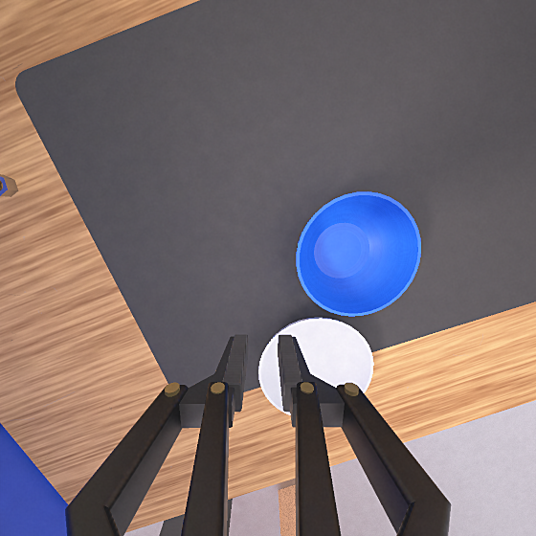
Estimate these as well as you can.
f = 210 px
Before grasping the nut, does the gripper need to go left?
Yes
Do I correct left or right to get aligned with the bowl at [322, 354]?
Right
Would you say the bowl at [358, 254] is left or right of the gripper?
Right
In image terms, is point [18, 5] left of the end effector?
Yes
I wonder which is closer to the gripper fingertips, point [172, 220] or point [131, 395].
Point [172, 220]
